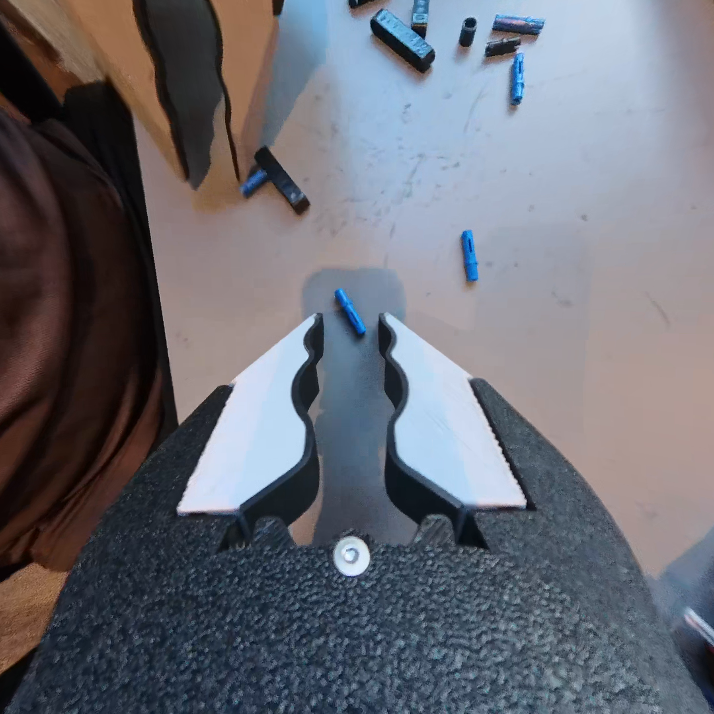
**Question:** Which sits further from the lens, the point at [653, 494] or the point at [28, 67]? Return JSON.
**Answer:** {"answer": "point at [28, 67]"}

**Question:** Which sits further from the lens, the point at [571, 151] or the point at [102, 369]? Return JSON.
**Answer:** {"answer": "point at [102, 369]"}

**Question:** what is distance of the point at [432, 250] to the camera
Measure in inches. Return JSON.
**Answer:** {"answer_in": 6.1}

**Question:** For the log: distance between the point at [571, 151] and the point at [432, 250]? Measure in inches. Return JSON.
**Answer:** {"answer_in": 3.3}

**Question:** Say whether the point at [256, 261] is located less than 10 inches from the camera that shot this. Return JSON.
**Answer:** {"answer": true}

**Question:** How far apart, point to point, are the point at [28, 67] and the point at [256, 261]? Measure in inches. Return JSON.
**Answer:** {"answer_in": 16.0}

**Question:** Looking at this photo, what's the depth of the point at [506, 201]? Measure in inches. Return JSON.
**Answer:** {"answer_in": 6.1}

